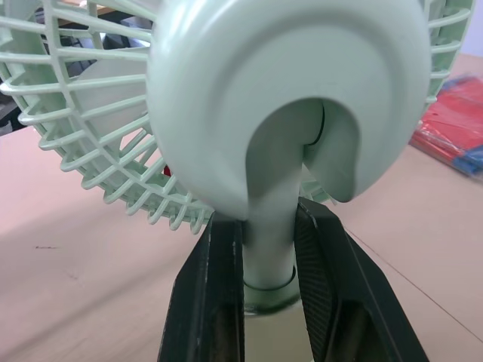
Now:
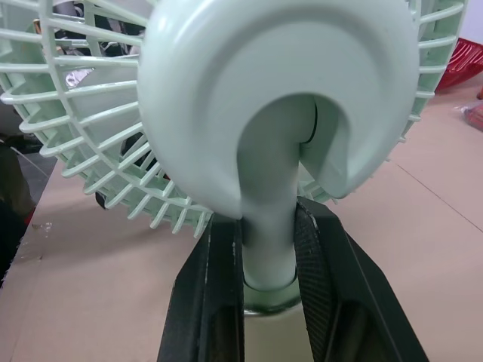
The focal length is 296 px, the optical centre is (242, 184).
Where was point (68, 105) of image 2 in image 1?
moved
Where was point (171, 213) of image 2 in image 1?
moved
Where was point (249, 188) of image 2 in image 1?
moved
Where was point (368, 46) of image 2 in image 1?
moved
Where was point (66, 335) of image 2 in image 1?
out of view
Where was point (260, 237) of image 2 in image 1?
moved
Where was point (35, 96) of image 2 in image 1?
moved
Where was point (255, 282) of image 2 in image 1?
moved
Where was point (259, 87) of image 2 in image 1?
moved
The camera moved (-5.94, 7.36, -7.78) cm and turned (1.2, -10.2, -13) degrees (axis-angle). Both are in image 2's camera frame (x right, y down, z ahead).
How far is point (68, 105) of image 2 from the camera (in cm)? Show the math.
Same point in image 1: it moved, so can't triangulate
Estimated depth ≈ 7.6 cm
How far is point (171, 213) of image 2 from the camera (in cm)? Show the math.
Same point in image 1: it moved, so can't triangulate
Estimated depth ≈ 9.7 cm
